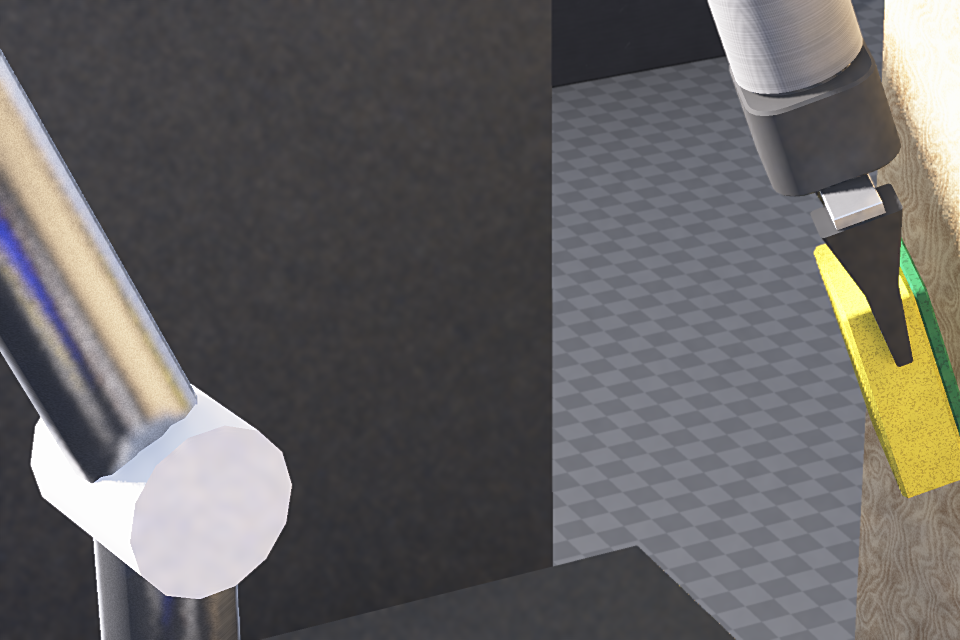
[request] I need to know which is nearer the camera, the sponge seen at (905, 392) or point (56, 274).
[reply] That would be point (56, 274).
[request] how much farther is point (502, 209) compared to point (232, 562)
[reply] Depth difference is 37.1 centimetres.
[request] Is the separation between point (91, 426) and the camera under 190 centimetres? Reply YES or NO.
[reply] YES
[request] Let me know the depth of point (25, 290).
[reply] It's about 101.8 centimetres away.
